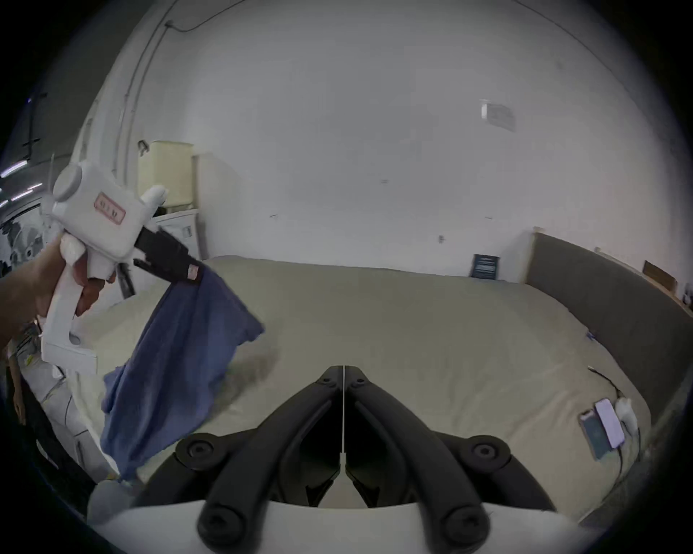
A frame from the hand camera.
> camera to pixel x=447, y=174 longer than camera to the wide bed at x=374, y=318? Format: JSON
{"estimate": true}
